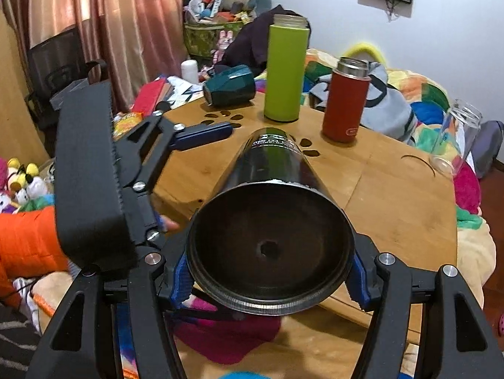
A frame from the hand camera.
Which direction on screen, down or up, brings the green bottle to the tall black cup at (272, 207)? Down.
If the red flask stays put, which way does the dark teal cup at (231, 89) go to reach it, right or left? Right.
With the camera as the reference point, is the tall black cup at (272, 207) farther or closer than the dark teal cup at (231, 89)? Closer.
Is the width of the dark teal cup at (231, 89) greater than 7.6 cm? Yes.
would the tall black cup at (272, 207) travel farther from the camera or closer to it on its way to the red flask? Farther.
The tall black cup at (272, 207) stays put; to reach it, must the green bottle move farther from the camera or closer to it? Closer.
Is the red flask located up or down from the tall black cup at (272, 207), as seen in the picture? Up.
